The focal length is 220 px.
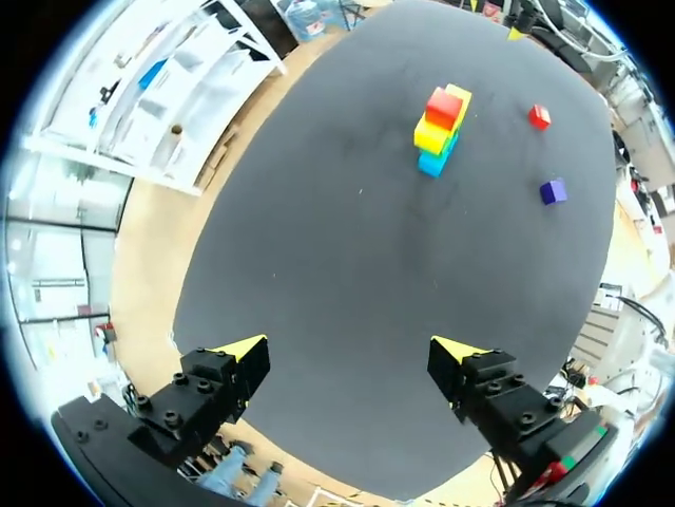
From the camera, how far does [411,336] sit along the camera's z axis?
0.888 feet

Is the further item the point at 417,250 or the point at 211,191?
the point at 211,191

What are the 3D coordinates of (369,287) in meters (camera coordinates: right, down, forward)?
(0.029, 0.038, 0.286)

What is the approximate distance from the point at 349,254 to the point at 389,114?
224 millimetres

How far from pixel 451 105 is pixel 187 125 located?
6.216 ft

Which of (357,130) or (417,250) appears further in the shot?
(357,130)

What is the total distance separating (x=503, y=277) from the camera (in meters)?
0.242

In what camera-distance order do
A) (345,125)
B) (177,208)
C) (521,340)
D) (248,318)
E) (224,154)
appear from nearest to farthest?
(521,340)
(345,125)
(248,318)
(224,154)
(177,208)

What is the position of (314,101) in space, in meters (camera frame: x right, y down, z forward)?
(-0.057, -0.274, 0.316)

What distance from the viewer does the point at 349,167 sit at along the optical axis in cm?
29.7

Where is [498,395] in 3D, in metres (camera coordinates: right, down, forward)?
(0.049, 0.045, 0.049)

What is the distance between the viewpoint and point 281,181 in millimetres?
322

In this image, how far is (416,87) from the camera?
0.908 ft

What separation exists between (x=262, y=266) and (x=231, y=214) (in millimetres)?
114

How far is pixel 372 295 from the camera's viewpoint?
0.285 metres

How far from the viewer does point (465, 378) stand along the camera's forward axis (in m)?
0.067

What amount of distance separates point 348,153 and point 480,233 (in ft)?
0.705

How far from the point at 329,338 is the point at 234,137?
1592 mm

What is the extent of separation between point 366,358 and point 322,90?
447mm

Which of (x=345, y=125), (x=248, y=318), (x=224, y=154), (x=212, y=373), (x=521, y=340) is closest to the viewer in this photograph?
(x=212, y=373)

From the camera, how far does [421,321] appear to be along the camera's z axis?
0.881 feet

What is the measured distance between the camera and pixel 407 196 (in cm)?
27.8
